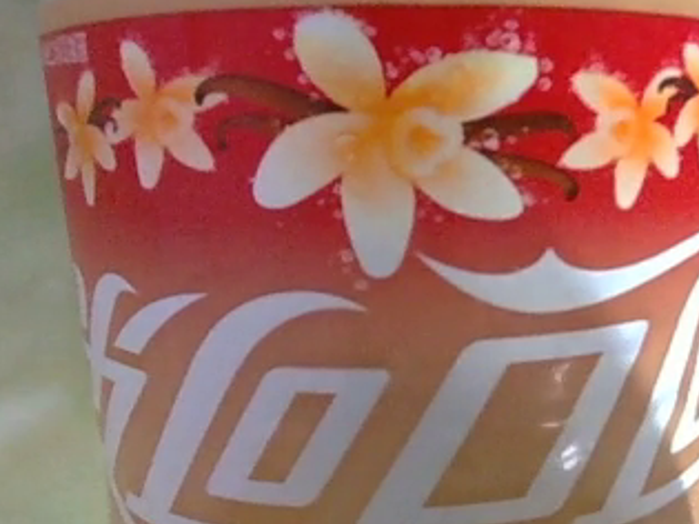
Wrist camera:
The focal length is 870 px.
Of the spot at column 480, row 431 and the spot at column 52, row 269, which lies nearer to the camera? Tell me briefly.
the spot at column 480, row 431
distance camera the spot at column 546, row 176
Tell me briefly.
Maybe 2.4 in.
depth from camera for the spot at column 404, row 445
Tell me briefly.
2.4 in, roughly.
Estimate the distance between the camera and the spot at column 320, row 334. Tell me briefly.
Depth: 2.4 in.
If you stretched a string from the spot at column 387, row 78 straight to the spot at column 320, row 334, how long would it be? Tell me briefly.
Close to 0.7 in.
